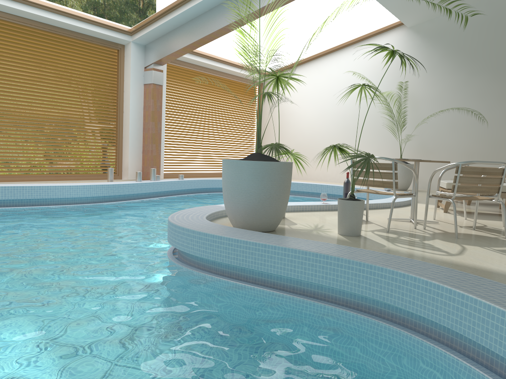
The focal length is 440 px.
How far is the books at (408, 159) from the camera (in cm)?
502.3
